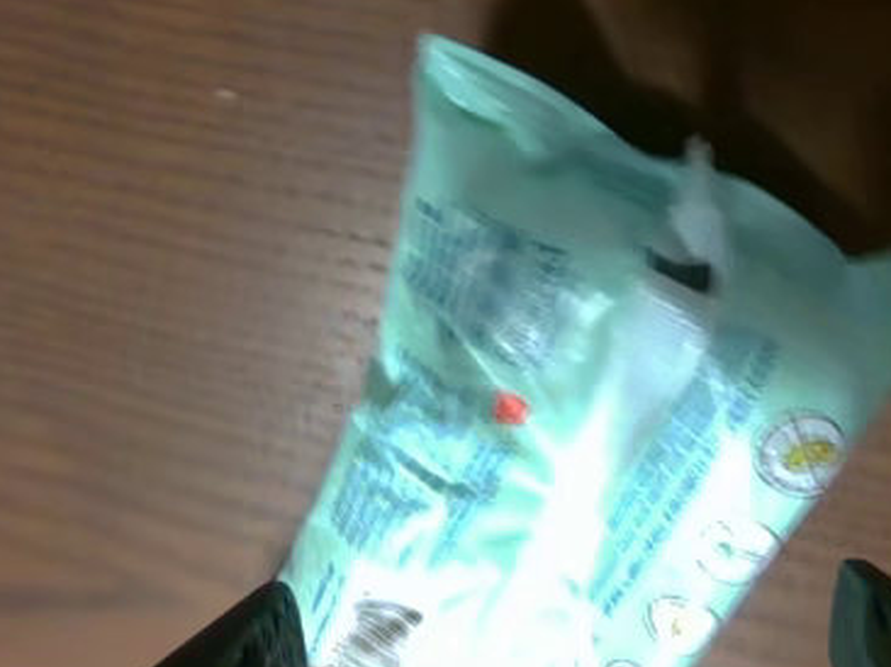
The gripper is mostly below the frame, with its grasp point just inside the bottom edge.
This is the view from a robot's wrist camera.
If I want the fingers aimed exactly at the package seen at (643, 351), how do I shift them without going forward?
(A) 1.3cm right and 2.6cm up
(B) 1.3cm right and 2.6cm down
A
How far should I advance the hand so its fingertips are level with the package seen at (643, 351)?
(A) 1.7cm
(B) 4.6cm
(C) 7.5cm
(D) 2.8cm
D
